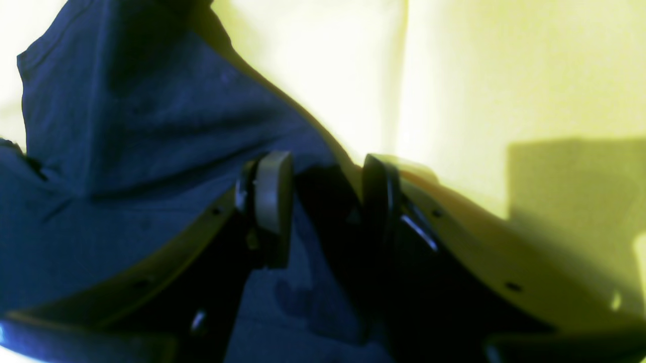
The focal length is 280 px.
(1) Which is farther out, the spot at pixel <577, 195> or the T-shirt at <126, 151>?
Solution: T-shirt at <126, 151>
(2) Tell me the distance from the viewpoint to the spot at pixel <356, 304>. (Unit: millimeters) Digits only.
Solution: 111
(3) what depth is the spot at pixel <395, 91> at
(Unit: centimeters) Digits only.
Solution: 11.7
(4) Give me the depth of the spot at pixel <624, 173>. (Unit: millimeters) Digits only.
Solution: 90
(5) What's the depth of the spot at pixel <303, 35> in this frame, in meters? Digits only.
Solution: 0.132
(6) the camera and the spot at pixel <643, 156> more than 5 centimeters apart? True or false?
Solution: true
